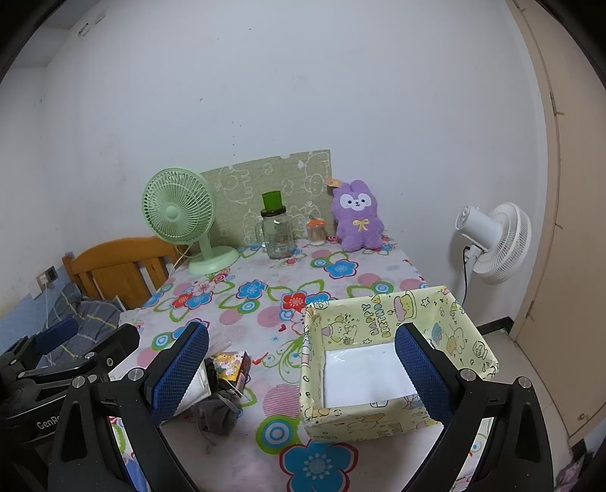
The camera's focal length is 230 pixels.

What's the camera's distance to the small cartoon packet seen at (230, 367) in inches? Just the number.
11.8
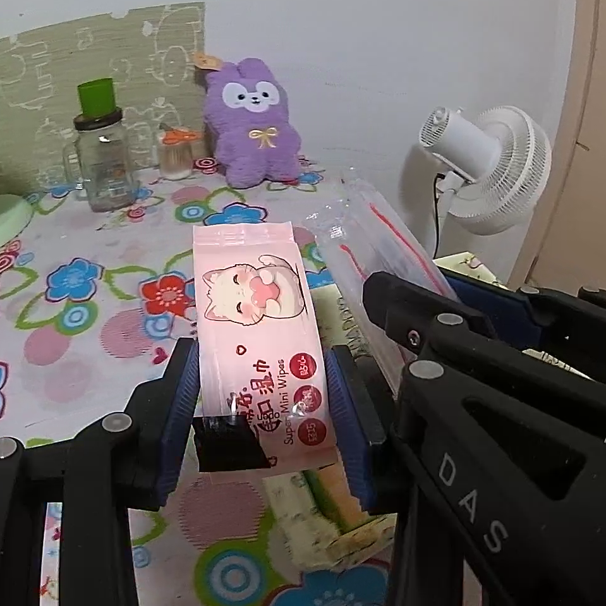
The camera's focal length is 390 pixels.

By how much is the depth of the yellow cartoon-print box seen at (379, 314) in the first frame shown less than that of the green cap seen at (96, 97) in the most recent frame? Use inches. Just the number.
6.6
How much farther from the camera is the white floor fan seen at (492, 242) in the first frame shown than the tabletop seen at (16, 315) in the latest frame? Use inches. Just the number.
7.5
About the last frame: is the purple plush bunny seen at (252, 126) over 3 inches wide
Yes
